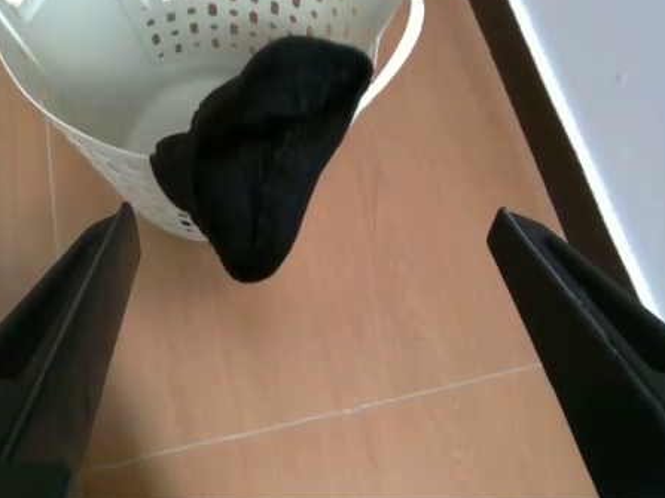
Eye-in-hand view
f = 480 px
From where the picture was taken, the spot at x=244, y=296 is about 28.9 in away.
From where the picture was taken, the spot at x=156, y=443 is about 25.5 in away.
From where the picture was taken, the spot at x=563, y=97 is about 32.2 in away.
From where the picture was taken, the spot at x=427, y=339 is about 29.8 in away.
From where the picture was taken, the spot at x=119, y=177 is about 20.7 in away.
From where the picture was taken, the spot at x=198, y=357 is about 27.3 in away.
